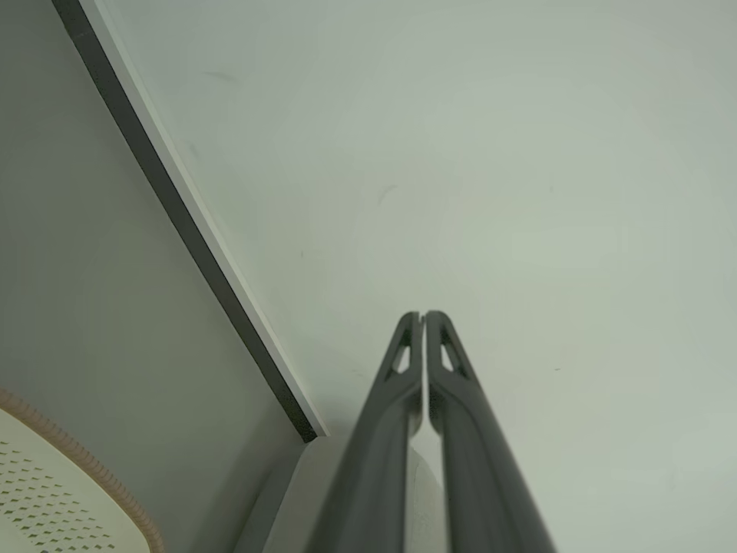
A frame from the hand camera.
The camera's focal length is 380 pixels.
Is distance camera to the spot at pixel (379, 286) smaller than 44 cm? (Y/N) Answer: N
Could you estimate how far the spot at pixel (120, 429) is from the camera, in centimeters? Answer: 51.3 cm
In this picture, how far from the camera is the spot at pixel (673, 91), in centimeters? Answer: 40.3 cm
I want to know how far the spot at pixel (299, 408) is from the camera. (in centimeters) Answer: 85.0 cm
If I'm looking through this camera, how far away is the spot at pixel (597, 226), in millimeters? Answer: 513 mm
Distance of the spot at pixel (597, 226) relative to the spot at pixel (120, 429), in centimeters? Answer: 70.1 cm
